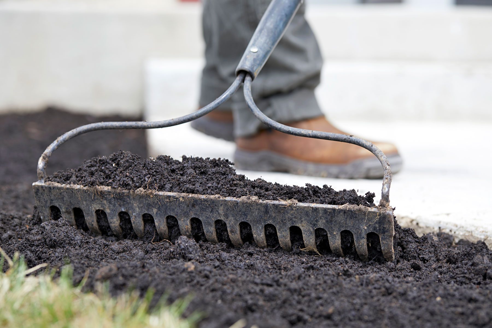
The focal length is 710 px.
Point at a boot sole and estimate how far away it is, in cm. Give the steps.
Pixel: (314, 168)
Edges: (234, 161), (399, 169)
Span in the image = sqrt((399 - 234)^2 + (169 - 161)^2) = 165 px
Actual span: about 25.9 cm
Depth = focal length * actual span / span in the image = 710 * 25.9 / 165 = 111.4 cm
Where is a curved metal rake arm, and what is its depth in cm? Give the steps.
Pixel: (133, 125)
Edges: (39, 159), (238, 88)
Span in the image = sqrt((238 - 39)^2 + (159 - 88)^2) = 211 px
Actual span: about 24.8 cm
Depth = focal length * actual span / span in the image = 710 * 24.8 / 211 = 83.5 cm
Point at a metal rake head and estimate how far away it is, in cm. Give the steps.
Pixel: (212, 211)
Edges: (35, 196), (392, 231)
Span in the image = sqrt((392 - 35)^2 + (231 - 196)^2) = 359 px
Actual span: about 41.0 cm
Depth = focal length * actual span / span in the image = 710 * 41.0 / 359 = 81.1 cm
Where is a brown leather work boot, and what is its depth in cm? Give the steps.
Pixel: (312, 153)
Edges: (237, 147), (401, 161)
Span in the image = sqrt((401 - 237)^2 + (161 - 147)^2) = 165 px
Actual span: about 25.7 cm
Depth = focal length * actual span / span in the image = 710 * 25.7 / 165 = 110.6 cm
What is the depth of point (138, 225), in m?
0.837
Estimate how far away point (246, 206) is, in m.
0.806
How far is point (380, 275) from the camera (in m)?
0.763
